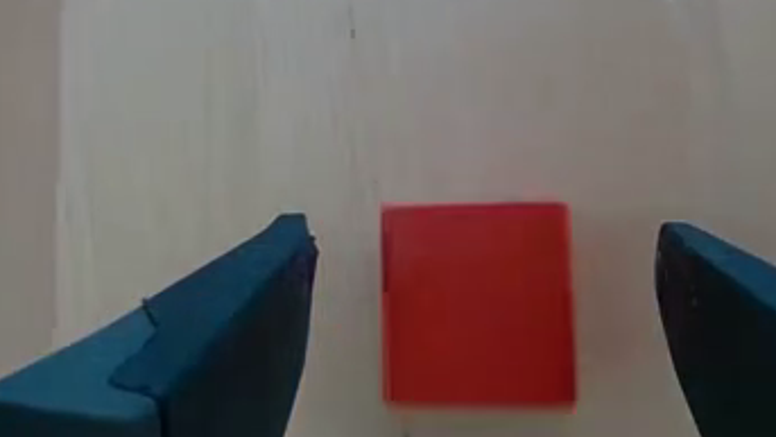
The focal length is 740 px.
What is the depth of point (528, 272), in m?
0.117
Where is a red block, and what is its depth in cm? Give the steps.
Location: (480, 304)
Edge pixels: (478, 204), (478, 408)
Apparent size = 408 - 204 = 204 px
Real size ≈ 3.2 cm
Distance = focal length · real size / apparent size = 740 · 3.2 / 204 = 11.6 cm
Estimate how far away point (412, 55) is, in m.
0.152
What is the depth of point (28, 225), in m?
0.161
